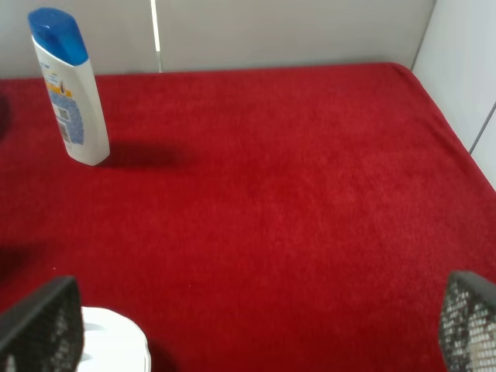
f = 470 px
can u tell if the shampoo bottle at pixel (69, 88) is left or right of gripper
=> Left, judging by the image.
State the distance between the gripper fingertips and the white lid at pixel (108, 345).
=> Distance is 27.3 centimeters.
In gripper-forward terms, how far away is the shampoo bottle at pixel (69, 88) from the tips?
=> Roughly 35.1 centimeters.
